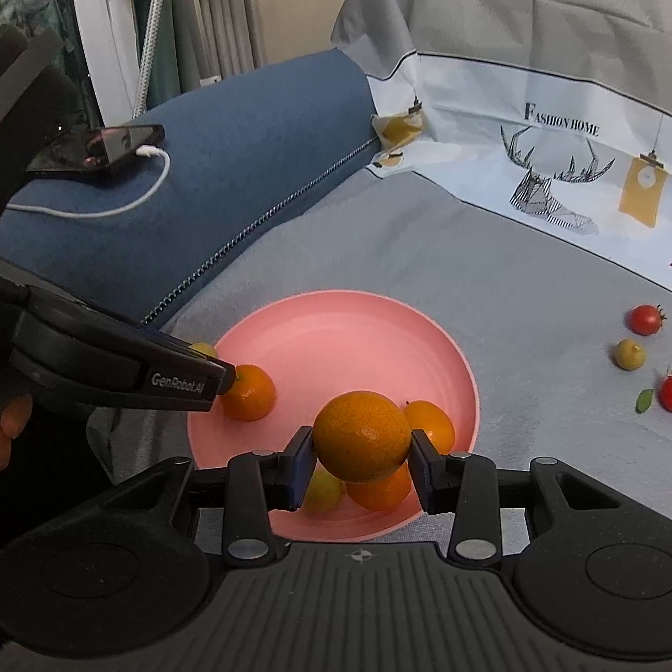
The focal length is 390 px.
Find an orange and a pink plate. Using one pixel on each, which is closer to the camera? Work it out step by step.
Orange: pixel (362, 434), depth ≈ 12.4 cm
Pink plate: pixel (321, 346), depth ≈ 30.3 cm
Comparison: 12.4 < 30.3
Closer: orange
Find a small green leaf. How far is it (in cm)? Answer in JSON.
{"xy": [646, 397], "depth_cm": 26.8}
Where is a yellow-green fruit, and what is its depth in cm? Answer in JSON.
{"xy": [629, 355], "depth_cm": 28.2}
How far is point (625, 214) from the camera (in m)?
0.430
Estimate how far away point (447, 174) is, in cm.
48.8
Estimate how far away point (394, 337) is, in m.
0.302
